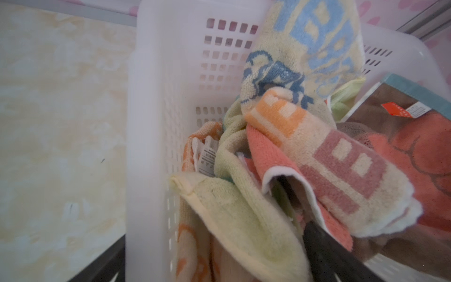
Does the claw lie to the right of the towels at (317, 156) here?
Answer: No.
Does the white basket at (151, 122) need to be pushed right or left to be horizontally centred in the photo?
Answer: Right.
